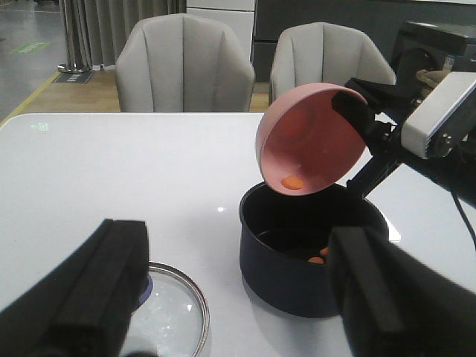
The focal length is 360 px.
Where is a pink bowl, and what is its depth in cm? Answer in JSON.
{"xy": [306, 143], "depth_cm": 43.2}
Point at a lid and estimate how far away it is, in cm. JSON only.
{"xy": [169, 325], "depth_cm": 38.5}
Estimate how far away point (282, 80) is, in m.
1.302
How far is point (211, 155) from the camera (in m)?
0.730
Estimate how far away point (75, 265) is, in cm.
9.0
